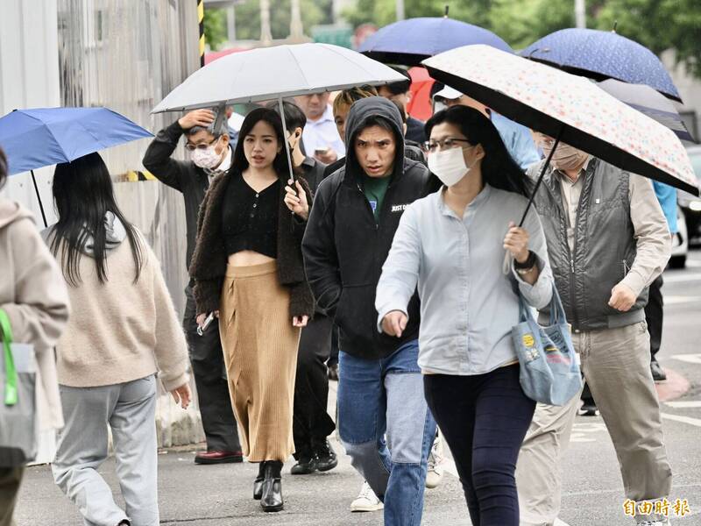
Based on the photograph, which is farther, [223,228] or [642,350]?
[223,228]

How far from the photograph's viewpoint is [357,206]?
12.6 m

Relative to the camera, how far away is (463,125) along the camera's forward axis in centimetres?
1070

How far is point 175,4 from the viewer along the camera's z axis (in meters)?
18.9

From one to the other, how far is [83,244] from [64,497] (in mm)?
4605

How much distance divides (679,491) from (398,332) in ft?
17.1

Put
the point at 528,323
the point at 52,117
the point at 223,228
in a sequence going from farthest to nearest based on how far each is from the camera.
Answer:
the point at 223,228 > the point at 52,117 > the point at 528,323

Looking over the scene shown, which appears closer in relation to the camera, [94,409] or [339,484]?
[94,409]

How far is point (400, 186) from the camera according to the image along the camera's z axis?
12703 millimetres

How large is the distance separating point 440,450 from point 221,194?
82.3 inches

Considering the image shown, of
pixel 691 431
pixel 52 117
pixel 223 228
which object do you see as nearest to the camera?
pixel 52 117

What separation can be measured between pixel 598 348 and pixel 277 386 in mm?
2820

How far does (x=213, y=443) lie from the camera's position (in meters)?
17.9

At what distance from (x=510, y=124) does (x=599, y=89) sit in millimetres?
6190

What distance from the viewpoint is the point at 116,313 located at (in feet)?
38.5

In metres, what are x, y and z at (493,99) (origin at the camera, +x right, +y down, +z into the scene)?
(0.54, -0.62, 10.98)

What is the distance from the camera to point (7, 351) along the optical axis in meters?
8.18

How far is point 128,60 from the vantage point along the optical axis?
18406 mm

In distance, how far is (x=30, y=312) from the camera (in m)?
8.41

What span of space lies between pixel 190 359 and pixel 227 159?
1.71 m

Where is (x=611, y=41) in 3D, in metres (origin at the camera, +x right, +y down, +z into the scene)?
(1.60, -1.36, 17.84)

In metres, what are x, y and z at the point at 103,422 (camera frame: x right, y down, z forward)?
(-1.01, 0.66, 11.93)
